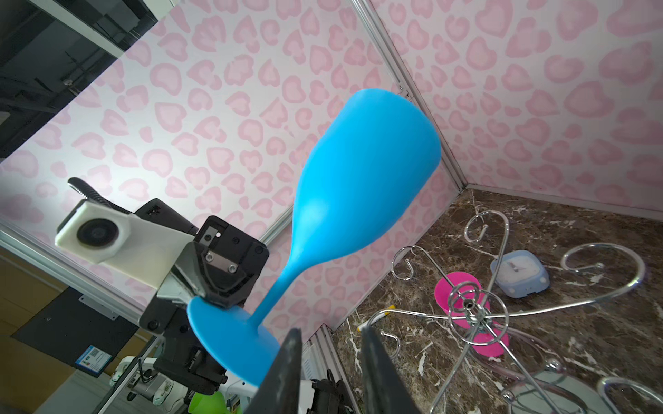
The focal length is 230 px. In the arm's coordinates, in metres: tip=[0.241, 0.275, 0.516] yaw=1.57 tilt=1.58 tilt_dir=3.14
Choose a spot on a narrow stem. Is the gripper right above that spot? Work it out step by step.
Narrow stem: pixel (276, 290)
Spot straight below the gripper: below the picture
Gap right in the picture: about -0.043 m
Gap up in the picture: about 0.055 m
Picture right, in the arm's axes = (cos(yaw), sin(yaw)) = (cos(1.57), sin(1.57)) = (0.001, 1.000)
Picture up, in the arm's axes = (-sin(yaw), cos(yaw)) = (-1.000, 0.001)
Move = gap right * picture right + gap up * picture up = -0.043 * (0.001, 1.000) + 0.055 * (-1.000, 0.001) = (-0.055, -0.043) m
Goal = tip + move = (0.241, 0.275) + (-0.055, -0.043) = (0.186, 0.232) m
Length of the move = sqrt((-0.055)^2 + (-0.043)^2) = 0.070 m
Lined up (within 0.02 m)? 0.070 >= 0.02, so no
